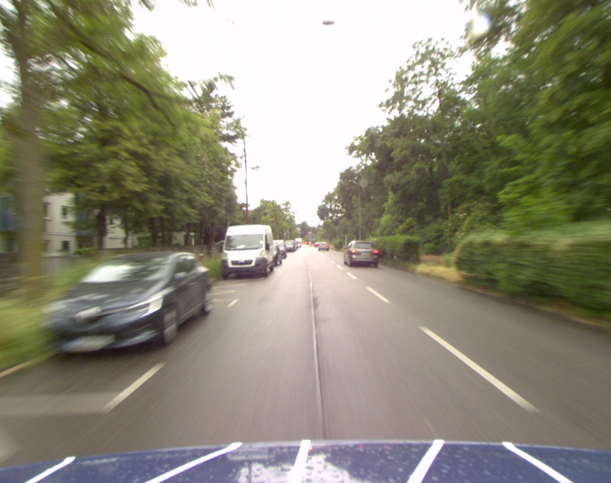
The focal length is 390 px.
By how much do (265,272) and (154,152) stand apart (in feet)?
24.6

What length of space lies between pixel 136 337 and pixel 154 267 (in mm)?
1848

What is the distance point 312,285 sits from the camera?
574 inches

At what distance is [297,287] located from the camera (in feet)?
46.3

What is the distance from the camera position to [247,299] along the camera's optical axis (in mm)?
11545

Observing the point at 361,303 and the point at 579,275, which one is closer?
the point at 579,275

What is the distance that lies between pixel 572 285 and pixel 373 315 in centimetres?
386

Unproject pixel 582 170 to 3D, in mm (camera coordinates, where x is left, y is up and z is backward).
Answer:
(-10910, 2784, -15445)

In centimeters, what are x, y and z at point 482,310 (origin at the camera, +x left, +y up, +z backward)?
(-408, -158, -902)

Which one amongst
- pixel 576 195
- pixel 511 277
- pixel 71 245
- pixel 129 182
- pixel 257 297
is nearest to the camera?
pixel 511 277

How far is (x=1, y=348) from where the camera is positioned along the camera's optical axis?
525 centimetres

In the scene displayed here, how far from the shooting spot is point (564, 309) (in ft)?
27.2

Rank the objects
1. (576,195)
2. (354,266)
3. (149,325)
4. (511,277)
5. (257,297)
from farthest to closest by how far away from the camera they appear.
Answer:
(354,266), (576,195), (257,297), (511,277), (149,325)

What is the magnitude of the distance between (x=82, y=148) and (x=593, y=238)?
15.3m

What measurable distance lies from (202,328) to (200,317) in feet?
2.38

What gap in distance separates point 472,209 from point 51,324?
2604 centimetres

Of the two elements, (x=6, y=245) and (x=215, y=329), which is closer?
(x=215, y=329)

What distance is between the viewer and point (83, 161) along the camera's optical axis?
582 inches

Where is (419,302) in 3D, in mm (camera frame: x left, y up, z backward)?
(-2957, -1572, -10173)

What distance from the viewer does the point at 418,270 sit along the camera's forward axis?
60.4 ft

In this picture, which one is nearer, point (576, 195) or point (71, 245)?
point (576, 195)

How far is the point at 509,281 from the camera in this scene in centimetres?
990

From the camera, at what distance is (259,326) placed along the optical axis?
7.87m
